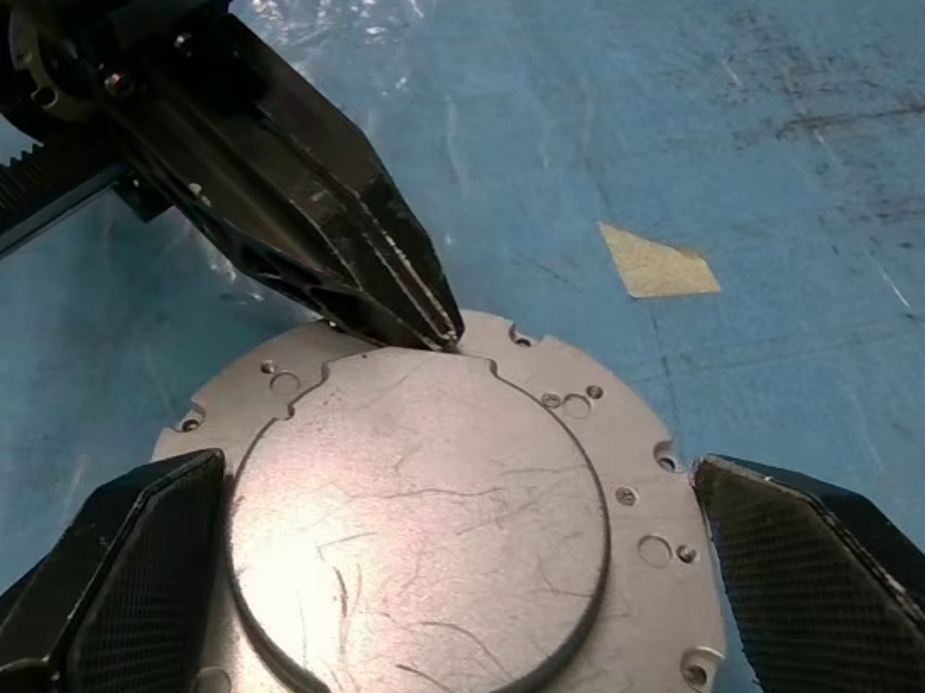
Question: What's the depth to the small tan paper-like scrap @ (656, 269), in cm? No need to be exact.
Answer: around 18 centimetres

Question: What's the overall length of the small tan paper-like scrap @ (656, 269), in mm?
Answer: around 29 millimetres

